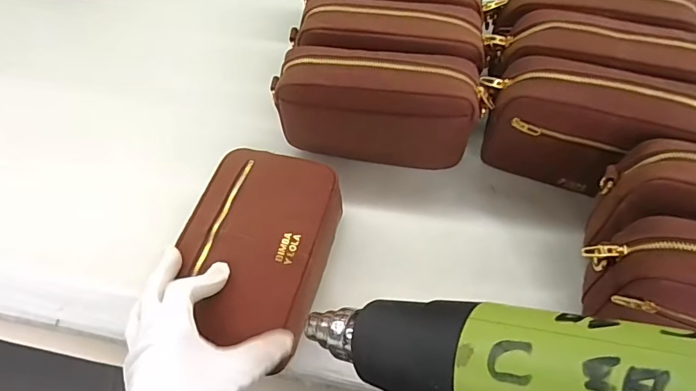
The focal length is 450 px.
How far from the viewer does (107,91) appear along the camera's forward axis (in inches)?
26.58

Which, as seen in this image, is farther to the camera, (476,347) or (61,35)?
(61,35)

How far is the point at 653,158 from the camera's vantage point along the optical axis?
0.372 meters

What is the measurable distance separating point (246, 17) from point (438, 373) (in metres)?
0.668

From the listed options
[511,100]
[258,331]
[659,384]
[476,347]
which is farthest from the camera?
[511,100]

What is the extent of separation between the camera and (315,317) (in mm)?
330

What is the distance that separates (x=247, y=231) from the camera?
390mm

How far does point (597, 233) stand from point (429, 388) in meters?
0.252

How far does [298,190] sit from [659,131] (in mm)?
303

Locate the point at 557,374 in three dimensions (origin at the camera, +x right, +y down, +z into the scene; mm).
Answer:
(91, 78, 203)

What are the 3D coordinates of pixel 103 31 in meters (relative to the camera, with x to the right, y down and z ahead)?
(-0.378, -0.254, 0.687)

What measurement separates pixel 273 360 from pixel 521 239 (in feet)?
0.897

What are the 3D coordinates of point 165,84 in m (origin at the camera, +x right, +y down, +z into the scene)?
(-0.290, -0.176, 0.710)

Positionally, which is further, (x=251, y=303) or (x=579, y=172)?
(x=579, y=172)

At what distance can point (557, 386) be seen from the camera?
0.661ft

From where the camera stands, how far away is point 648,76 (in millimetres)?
400

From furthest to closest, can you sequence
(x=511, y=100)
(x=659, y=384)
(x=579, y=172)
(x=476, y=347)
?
(x=579, y=172), (x=511, y=100), (x=476, y=347), (x=659, y=384)

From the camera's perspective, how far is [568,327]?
0.216m

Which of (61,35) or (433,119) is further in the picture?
(61,35)

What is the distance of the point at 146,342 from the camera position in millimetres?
315

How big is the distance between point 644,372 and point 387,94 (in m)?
0.279

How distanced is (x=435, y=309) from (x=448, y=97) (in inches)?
8.19

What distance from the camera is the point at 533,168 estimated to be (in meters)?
0.460
